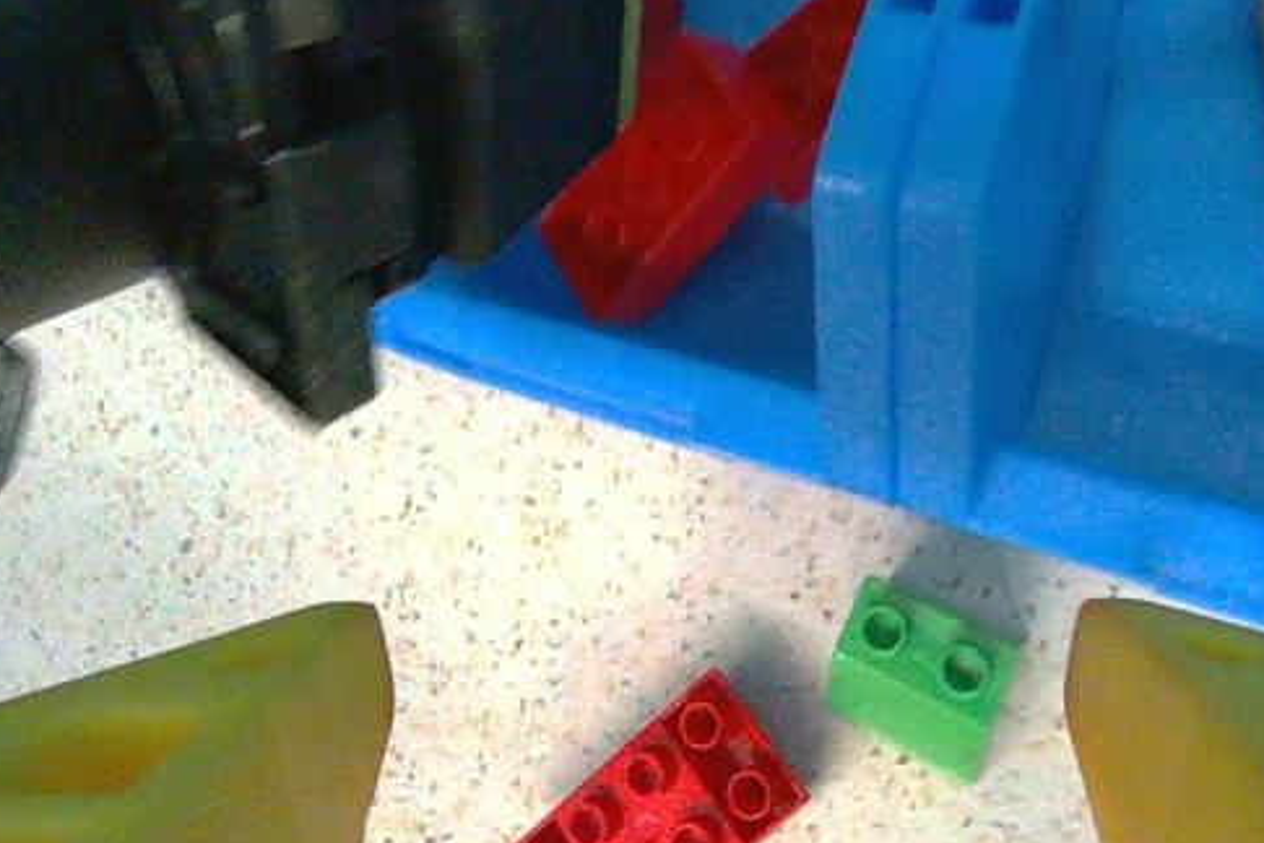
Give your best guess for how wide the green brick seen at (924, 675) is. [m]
Best guess: 0.032 metres.
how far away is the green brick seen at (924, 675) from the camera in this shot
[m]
Roughly 0.189 metres from the viewpoint.
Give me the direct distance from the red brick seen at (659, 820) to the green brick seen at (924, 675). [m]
Around 0.066 metres, point to point.
